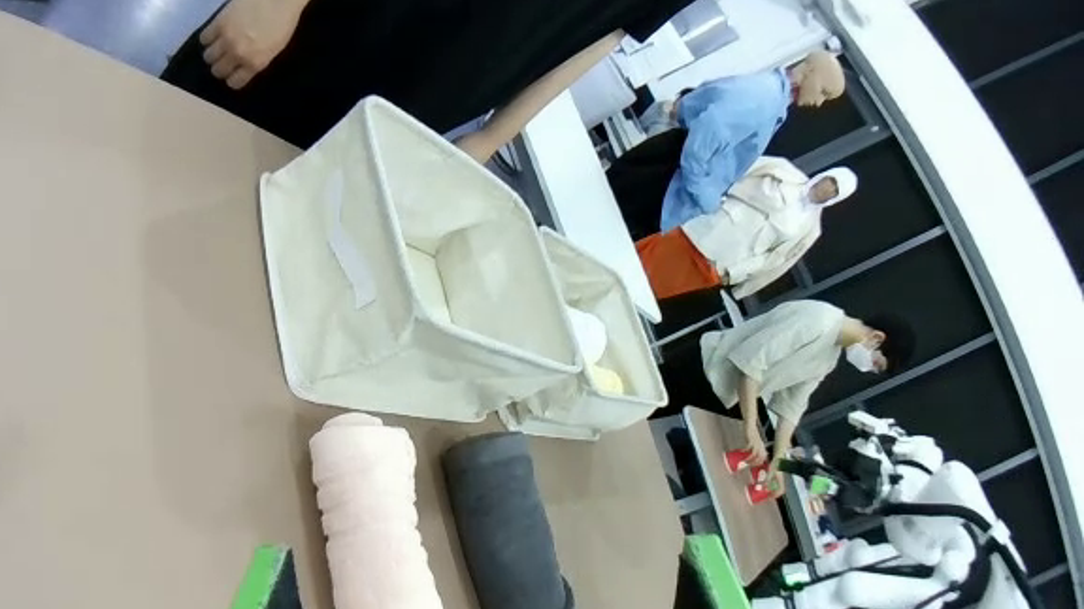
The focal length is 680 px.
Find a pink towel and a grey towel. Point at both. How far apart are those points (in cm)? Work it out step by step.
Pink towel: pixel (379, 568), depth ≈ 43.5 cm
Grey towel: pixel (511, 536), depth ≈ 58.4 cm
Difference across the image ≈ 9.5 cm
Depth difference = 58.4 − 43.5 = 14.9 cm
Total distance = √(difference across the image² + depth difference²) = √(9.5² + 14.9²) = 17.7 cm
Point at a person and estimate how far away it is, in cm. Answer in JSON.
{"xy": [500, 0], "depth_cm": 62.4}
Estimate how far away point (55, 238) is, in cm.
37.5
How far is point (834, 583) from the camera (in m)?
1.832
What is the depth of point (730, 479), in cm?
223.1
